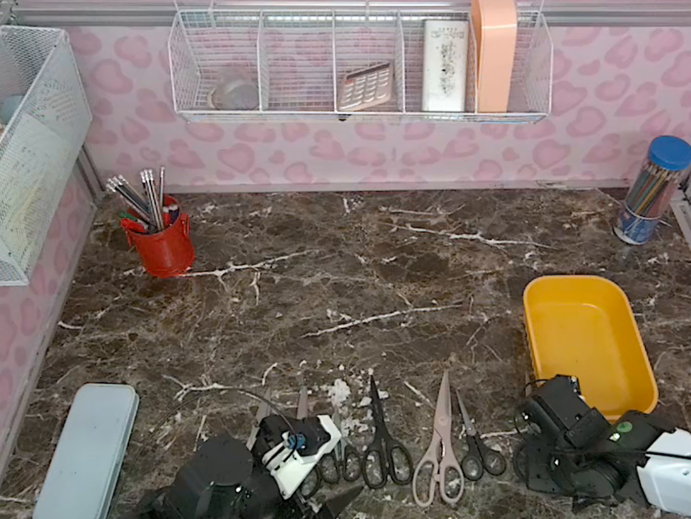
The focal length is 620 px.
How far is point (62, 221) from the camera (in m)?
1.168
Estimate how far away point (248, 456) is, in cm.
61.5
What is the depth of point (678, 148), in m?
1.007
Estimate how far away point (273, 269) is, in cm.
111.2
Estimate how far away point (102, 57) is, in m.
1.059
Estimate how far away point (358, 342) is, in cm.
101.3
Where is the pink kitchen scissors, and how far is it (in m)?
(439, 468), 0.874 m
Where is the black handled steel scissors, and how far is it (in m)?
(304, 420), 0.775 m
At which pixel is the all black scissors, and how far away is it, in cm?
(387, 458), 89.2 cm
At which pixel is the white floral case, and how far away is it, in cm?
(445, 41), 93.9 cm
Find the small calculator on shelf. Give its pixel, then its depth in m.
(360, 87), 0.971 m
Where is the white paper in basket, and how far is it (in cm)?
(22, 164), 86.6 cm
